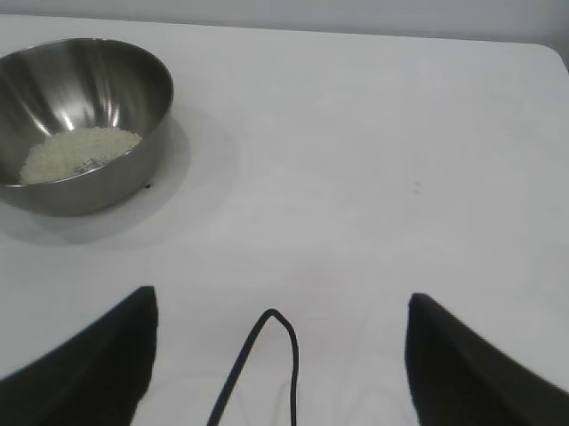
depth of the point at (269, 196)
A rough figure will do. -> 46 centimeters
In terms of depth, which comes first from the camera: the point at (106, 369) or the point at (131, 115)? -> the point at (106, 369)
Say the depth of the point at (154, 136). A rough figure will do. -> 41 centimeters
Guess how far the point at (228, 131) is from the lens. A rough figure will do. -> 52 centimeters
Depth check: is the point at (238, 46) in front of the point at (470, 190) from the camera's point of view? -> no
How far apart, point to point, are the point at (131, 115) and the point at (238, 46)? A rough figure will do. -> 22 centimeters
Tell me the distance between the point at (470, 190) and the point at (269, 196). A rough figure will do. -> 20 centimeters
